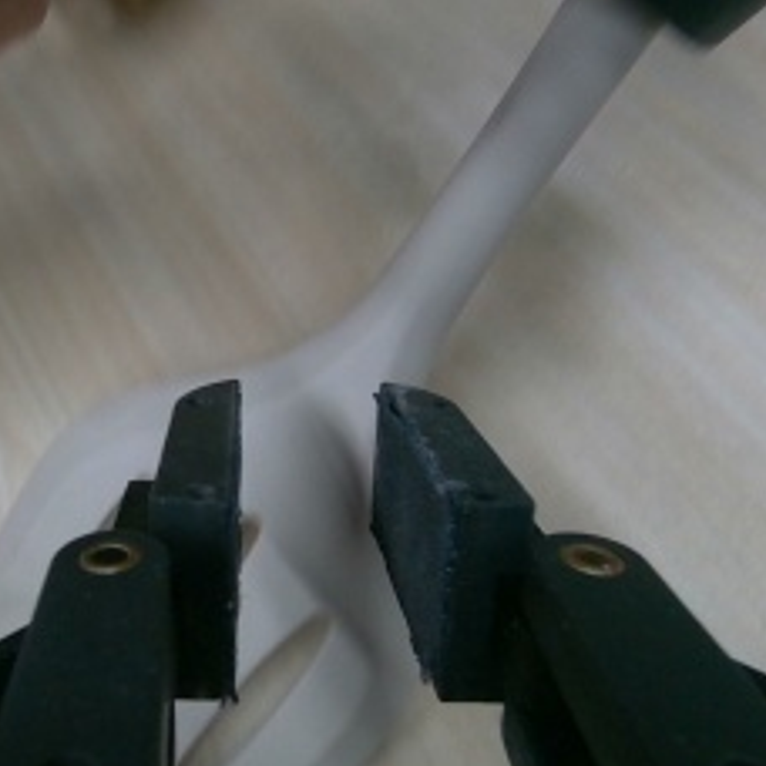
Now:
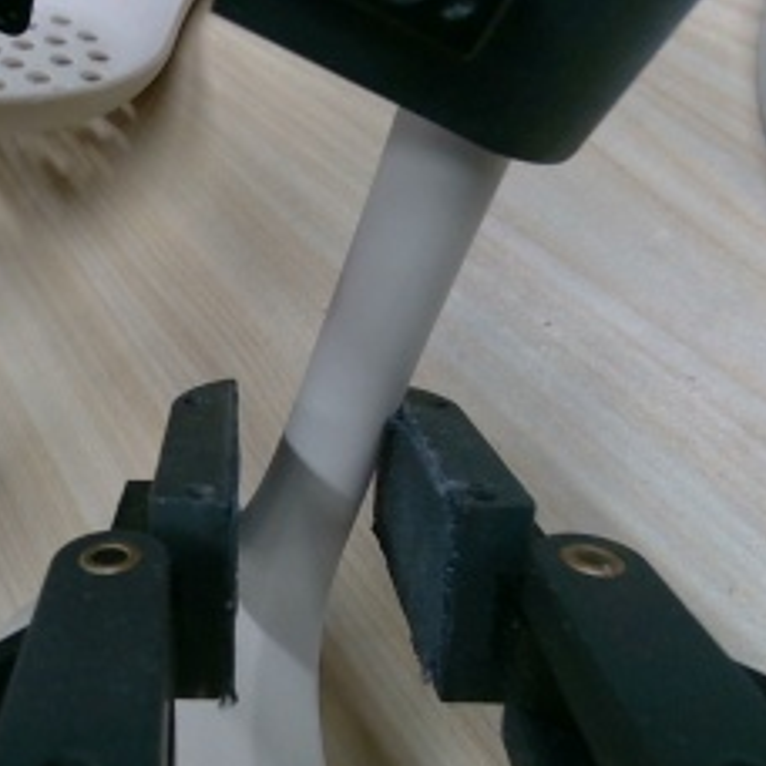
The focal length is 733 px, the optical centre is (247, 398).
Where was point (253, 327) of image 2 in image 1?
[322, 156]
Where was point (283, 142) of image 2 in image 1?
out of view
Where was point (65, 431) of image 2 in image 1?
[122, 250]
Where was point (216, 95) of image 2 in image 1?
out of view
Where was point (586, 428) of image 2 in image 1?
[654, 275]
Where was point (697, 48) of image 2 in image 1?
out of view
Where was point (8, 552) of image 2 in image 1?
[64, 365]
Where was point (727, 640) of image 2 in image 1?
out of view
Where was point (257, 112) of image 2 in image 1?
out of view
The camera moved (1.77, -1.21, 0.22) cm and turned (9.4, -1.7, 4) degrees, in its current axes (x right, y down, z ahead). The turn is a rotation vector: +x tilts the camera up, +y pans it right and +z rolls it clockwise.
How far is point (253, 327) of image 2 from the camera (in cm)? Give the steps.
In image 1: (322, 156)
Lens distortion: small
Without the rotation = (322, 156) rotated by (-9.4, 1.7, -4) degrees = (328, 278)
Shift in x = 328 − 253 = 75 px
Pixels from centre = 328 − 247 = 81 px
Depth = (focal length × move right − pixels from centre × move ahead) ÷ shift = (733 × 1.77 − 81 × 0.22) ÷ 75 = (1297.41 − 17.82) ÷ 75 = 1279.59 ÷ 75 = 17.1 cm
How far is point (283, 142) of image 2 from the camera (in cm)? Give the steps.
In image 1: out of view, so can't triangulate
Estimated depth ≈ 19.3 cm
